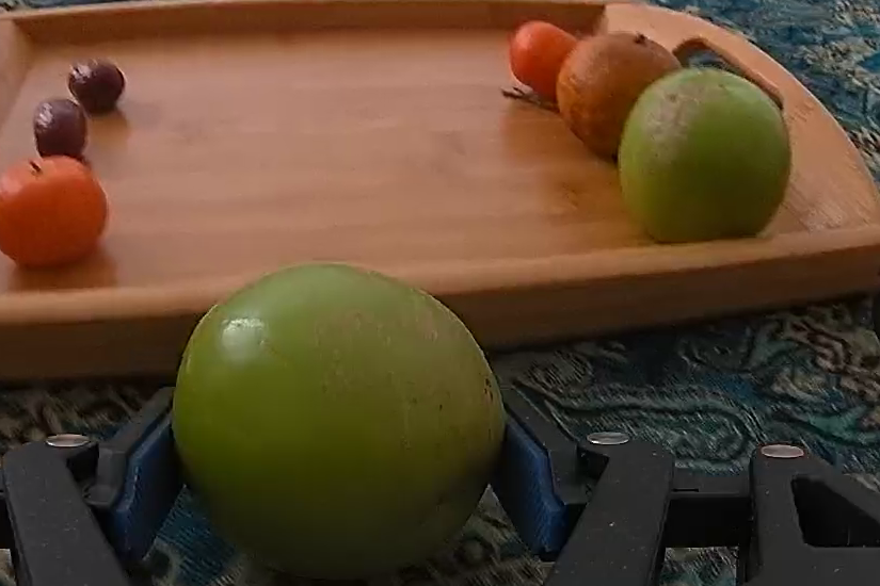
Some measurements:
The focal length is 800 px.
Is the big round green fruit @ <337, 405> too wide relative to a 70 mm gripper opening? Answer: nope
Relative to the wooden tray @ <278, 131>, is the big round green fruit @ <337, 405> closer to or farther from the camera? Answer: closer
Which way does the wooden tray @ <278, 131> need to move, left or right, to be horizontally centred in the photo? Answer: right
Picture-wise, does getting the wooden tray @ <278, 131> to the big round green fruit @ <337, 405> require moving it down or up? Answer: down
